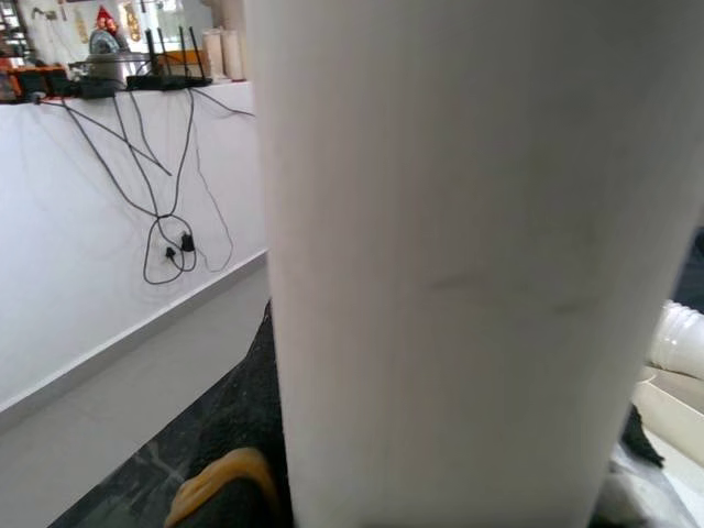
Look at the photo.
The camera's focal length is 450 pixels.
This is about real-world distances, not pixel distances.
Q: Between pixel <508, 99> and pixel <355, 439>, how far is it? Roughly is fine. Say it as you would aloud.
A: Five centimetres
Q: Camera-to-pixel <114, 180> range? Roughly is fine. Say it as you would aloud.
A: One hundred twenty centimetres
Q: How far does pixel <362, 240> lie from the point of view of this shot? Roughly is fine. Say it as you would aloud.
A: Five centimetres
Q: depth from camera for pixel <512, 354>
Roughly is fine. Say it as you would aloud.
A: Five centimetres
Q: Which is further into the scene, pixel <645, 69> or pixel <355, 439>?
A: Pixel <355, 439>
